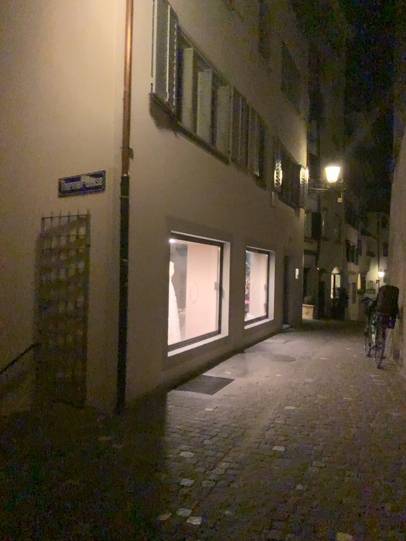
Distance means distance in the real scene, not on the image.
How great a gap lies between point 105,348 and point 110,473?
5.13 ft

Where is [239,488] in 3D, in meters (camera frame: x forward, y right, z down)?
(3.20, 0.26, 1.59)

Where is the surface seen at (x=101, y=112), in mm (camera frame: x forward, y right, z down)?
(4789, -1069, -1621)

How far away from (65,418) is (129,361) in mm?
865

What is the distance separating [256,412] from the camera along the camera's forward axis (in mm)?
4762

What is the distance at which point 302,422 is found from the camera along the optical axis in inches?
175

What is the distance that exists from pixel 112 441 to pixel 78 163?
279cm

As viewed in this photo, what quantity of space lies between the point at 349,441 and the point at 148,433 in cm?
181

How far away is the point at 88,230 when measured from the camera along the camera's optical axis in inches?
187

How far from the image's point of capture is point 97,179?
4.73 metres

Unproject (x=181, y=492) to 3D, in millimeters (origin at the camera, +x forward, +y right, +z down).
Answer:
(3154, -142, 1594)

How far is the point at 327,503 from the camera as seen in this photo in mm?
2998

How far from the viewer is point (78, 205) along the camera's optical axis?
4758mm

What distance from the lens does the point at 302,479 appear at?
3.31 metres

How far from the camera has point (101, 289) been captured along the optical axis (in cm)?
474

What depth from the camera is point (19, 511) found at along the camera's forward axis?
2.80m
